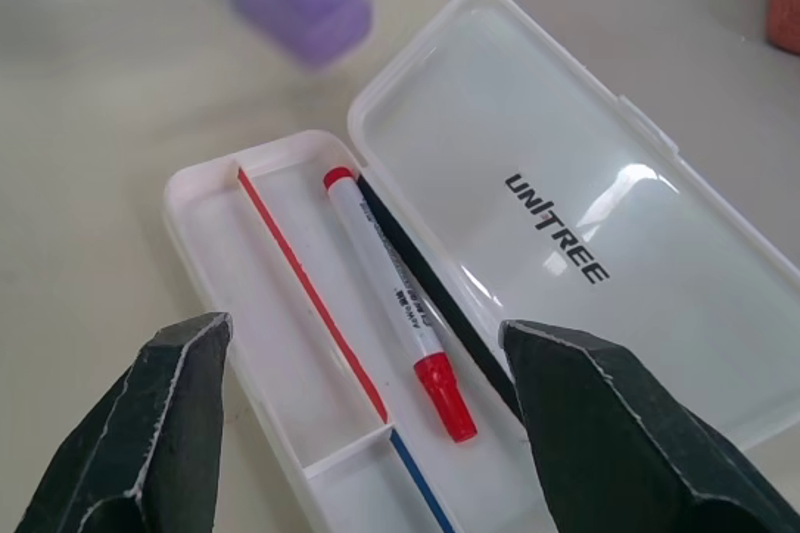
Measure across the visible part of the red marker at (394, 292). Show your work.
True size ≈ 12.6 cm
Edges: (332, 169), (468, 437)
Size in pixels = √((468 - 332)² + (437 - 169)²) = 301 px
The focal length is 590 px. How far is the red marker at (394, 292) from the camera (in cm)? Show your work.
Depth = focal length × true size / size in pixels = 590 × 12.6 / 301 = 24.7 cm
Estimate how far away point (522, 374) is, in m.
0.100
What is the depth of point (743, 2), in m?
0.379
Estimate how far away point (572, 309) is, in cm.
21.0
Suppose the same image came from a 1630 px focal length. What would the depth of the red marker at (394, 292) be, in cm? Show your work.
Depth = focal length × true size / size in pixels = 1630 × 12.6 / 301 = 68.2 cm
